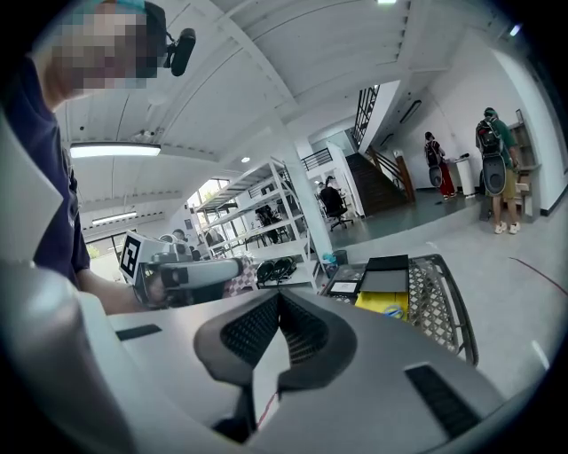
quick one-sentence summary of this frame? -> A fisheye view over a gripper with black ribbed fingers shows a person close by on the left, white shelving and stairs in a bright white-walled room, and two people with backpack-like gear standing at the back right.
What's the depth to pixel (390, 232) in centimetres? Answer in JSON. -> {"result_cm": 181}
How far into the scene is the point seen at (383, 305), counting from the camera in centimetres? Answer in JSON. -> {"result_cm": 40}
How far does the camera sit from pixel (326, 203) in centimetres? Answer in JSON. -> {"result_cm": 354}
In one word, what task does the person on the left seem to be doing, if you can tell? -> Unclear
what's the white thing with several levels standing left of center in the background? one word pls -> Shelf
Distance from camera to pixel (359, 249): does it exceed 400 cm? Answer in JSON. -> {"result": false}
